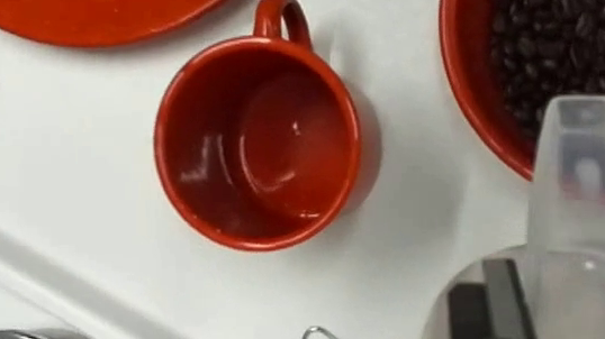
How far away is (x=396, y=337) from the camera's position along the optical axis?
42.5 cm

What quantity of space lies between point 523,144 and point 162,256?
20.9 centimetres

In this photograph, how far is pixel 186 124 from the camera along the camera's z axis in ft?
1.217

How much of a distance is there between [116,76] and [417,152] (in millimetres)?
170

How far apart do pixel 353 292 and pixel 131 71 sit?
0.556 ft

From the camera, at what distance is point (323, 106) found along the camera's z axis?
16.05 inches

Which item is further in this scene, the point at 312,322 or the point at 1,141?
the point at 1,141

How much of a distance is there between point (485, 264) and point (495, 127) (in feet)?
0.660

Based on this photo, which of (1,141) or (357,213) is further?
(1,141)

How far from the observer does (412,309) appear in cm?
42.2

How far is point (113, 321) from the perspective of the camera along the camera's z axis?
45.3 centimetres

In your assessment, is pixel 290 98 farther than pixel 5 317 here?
No

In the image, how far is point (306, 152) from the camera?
0.417 metres

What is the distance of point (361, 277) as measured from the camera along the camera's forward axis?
0.429m

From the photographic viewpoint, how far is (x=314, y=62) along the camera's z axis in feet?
1.124

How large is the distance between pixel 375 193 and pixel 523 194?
76 mm

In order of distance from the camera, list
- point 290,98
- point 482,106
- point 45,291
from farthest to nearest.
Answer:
1. point 45,291
2. point 290,98
3. point 482,106

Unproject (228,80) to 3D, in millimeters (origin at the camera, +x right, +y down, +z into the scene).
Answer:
(-31, -39, 373)

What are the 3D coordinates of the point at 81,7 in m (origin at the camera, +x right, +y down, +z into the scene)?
(-0.113, -0.084, 0.458)

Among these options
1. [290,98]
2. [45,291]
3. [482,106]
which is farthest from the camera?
[45,291]

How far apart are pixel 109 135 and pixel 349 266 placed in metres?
0.151

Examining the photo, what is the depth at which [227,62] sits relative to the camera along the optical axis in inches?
13.95

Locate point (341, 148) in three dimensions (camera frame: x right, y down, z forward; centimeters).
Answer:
(2.0, -1.0, 41.1)
